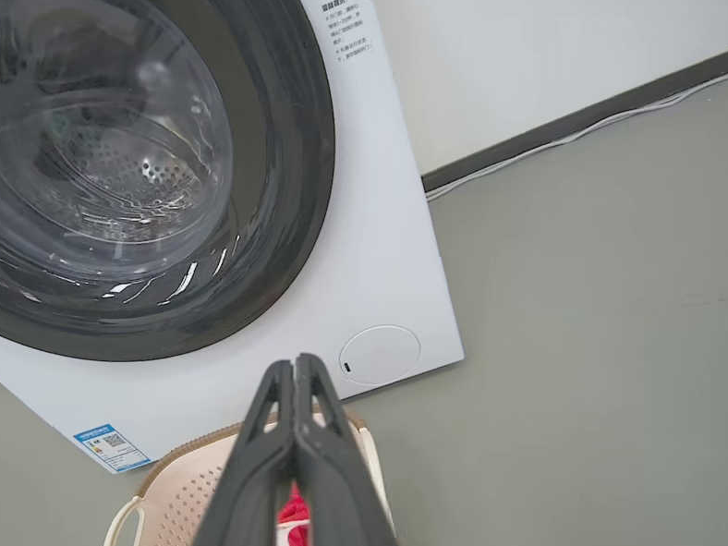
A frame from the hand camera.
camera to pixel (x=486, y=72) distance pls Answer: ~935 millimetres
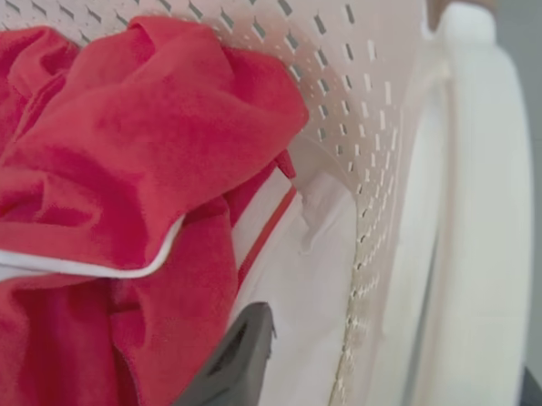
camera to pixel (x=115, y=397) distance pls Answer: ~146 millimetres
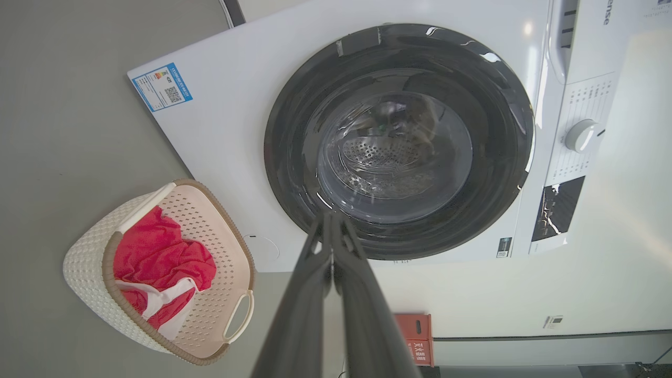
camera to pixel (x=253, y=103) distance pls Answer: ~461 millimetres
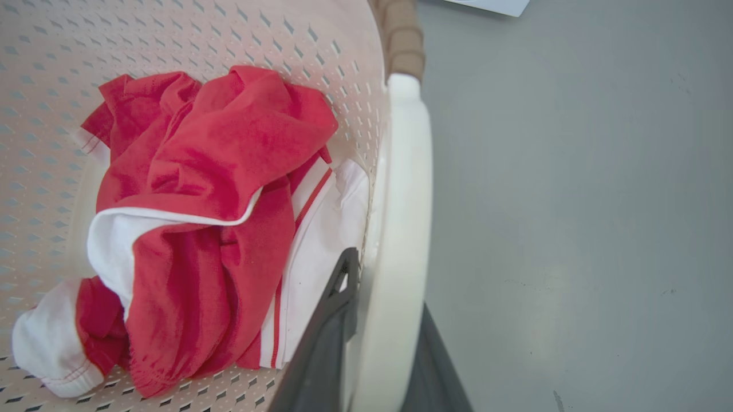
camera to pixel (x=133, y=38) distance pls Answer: ~166 millimetres
